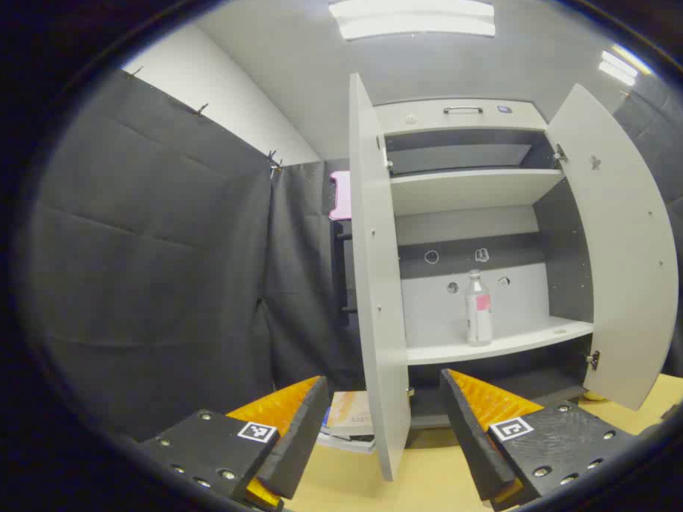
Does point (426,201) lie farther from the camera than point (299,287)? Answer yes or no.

No.

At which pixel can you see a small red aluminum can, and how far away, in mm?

No small red aluminum can in view.

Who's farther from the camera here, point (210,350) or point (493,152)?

Point (210,350).

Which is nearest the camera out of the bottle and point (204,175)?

The bottle.

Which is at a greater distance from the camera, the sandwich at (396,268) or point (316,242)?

Not in the image.

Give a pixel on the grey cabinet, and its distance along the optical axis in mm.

(465,120), 472 millimeters

